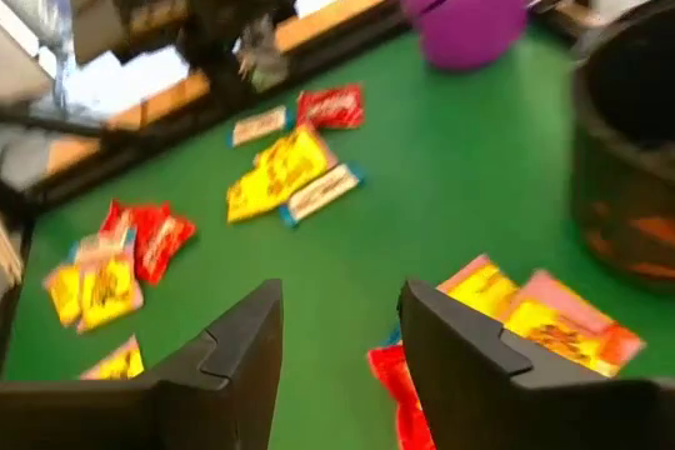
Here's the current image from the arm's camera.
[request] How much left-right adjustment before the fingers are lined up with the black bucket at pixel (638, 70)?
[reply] 21.6 cm to the right
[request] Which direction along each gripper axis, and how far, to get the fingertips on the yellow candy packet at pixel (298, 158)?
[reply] 2.2 cm to the left, then 3.6 cm down, then 36.9 cm forward
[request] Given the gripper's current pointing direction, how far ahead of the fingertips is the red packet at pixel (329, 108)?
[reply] approximately 42.0 cm
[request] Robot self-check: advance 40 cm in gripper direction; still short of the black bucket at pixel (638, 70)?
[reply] nope
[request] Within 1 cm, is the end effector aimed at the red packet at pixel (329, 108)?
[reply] nope
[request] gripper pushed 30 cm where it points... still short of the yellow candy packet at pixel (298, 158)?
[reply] yep
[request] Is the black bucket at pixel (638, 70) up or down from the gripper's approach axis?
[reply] up
